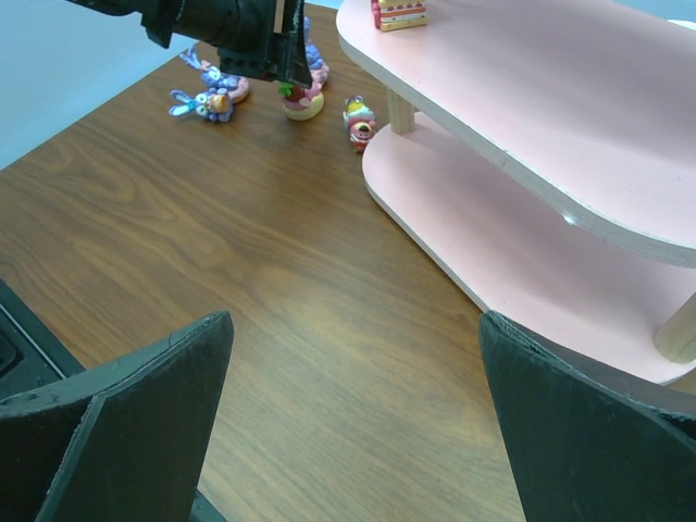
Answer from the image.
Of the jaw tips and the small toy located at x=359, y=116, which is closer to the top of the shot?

the small toy located at x=359, y=116

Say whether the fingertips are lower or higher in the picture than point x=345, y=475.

higher

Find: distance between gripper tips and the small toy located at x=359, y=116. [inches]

17.5 in

